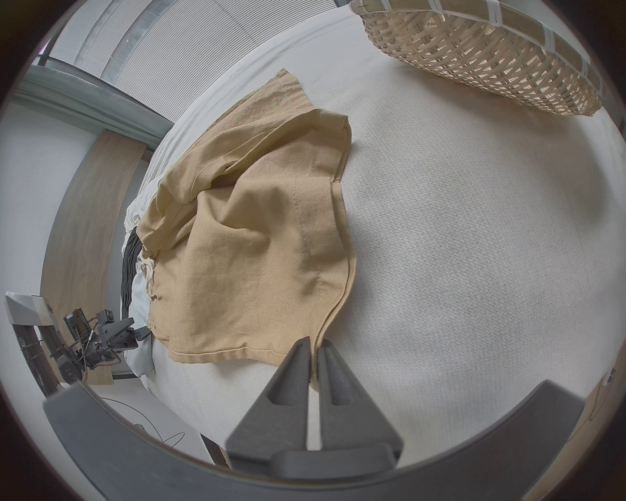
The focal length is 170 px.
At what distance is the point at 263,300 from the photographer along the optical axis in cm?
11.8

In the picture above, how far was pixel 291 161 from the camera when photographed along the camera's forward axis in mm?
117

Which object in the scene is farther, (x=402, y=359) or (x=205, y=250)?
(x=205, y=250)

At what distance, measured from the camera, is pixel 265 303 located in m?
0.117

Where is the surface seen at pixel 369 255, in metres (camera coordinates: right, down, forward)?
(0.037, 0.003, 0.106)

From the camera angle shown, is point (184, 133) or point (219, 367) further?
point (184, 133)

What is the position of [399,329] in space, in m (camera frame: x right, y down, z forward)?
(0.052, 0.047, 0.089)

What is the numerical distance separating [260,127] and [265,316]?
154mm

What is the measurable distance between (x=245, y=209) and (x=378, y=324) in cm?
11.4

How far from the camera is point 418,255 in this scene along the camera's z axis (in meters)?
0.091

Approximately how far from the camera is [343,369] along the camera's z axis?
2.46 inches

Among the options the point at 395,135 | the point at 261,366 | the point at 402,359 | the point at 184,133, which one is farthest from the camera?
the point at 184,133

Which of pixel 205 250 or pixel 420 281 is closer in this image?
pixel 420 281

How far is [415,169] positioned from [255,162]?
0.380ft

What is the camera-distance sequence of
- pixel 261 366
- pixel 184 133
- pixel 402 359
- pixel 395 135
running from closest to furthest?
pixel 402 359 → pixel 395 135 → pixel 261 366 → pixel 184 133

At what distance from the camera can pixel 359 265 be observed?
0.352ft

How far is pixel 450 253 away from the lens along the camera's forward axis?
0.082 m

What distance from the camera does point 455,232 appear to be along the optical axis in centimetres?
8.1

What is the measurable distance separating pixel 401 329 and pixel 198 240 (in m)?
0.151

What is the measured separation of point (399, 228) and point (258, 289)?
0.349ft

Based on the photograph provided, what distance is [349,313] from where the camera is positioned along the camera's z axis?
10.4 centimetres

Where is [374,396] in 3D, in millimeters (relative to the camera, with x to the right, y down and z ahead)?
(41, 94, 85)

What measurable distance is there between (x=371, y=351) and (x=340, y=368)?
0.041 metres
